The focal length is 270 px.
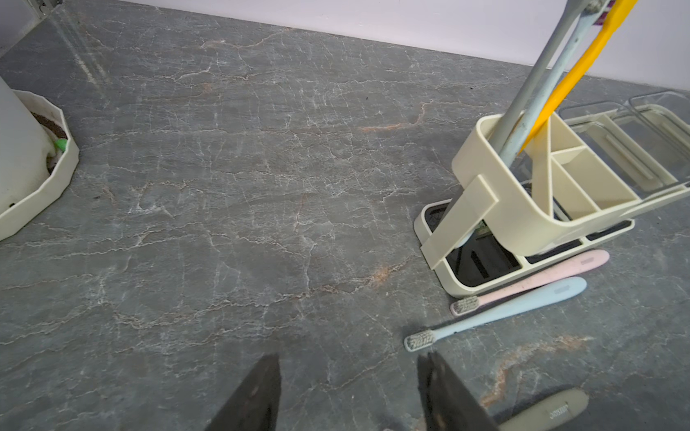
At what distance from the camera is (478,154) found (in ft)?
0.564

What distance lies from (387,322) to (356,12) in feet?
1.427

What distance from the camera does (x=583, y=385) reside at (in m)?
0.213

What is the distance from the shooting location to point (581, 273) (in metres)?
0.266

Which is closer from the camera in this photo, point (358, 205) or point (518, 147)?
point (518, 147)

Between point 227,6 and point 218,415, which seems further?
point 227,6

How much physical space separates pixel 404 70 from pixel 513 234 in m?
0.316

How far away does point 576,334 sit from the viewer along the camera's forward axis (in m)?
0.234

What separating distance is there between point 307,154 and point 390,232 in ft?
0.382

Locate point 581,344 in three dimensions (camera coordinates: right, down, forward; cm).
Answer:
(19.7, 10.1, 23.0)

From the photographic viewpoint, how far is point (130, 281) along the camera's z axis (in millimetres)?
205

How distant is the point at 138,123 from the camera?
28.2cm

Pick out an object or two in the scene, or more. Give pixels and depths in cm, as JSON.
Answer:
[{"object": "cream toothbrush holder", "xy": [502, 210], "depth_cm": 16.3}, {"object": "beige handle", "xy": [545, 417], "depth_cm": 19.5}]

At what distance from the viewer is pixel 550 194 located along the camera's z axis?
0.151m

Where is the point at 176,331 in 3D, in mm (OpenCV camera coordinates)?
(-118, 76, 193)

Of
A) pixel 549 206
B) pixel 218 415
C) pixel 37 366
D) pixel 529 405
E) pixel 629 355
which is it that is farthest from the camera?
pixel 629 355

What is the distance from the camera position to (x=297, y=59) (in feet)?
1.232

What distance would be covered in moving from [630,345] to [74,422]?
41.0cm
